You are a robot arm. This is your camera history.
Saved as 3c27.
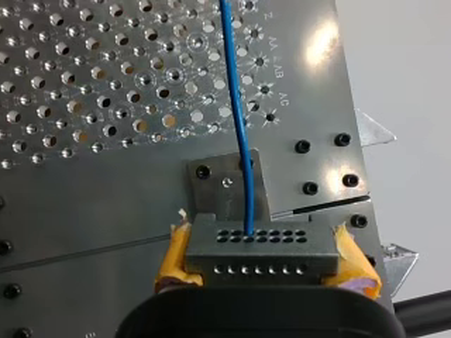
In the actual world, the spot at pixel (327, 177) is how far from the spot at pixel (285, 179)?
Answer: around 1.2 in
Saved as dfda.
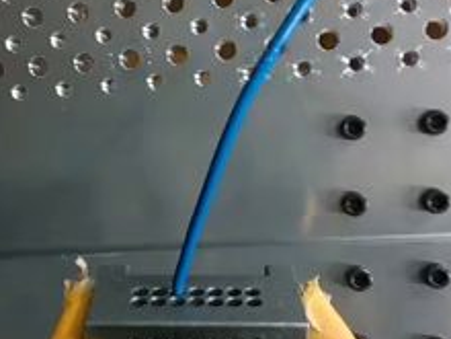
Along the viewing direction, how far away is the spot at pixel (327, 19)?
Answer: around 9.8 in
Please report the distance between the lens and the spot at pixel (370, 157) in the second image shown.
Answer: around 9.9 in
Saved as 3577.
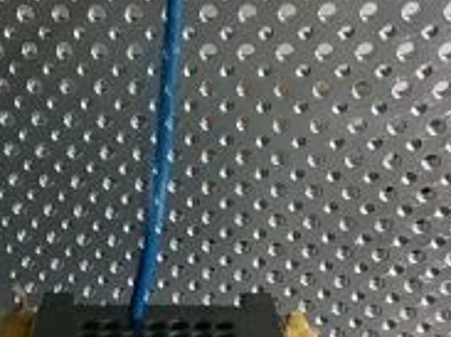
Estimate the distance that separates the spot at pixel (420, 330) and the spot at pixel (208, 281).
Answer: around 5.3 in
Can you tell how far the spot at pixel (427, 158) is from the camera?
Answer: around 16.7 in
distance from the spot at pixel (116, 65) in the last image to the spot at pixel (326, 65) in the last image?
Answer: around 4.4 in
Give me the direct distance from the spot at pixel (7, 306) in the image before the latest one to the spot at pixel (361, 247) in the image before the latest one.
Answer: around 6.3 in
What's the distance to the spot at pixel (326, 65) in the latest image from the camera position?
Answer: around 15.9 in
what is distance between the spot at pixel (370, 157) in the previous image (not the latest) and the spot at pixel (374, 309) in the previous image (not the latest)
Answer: around 2.5 in
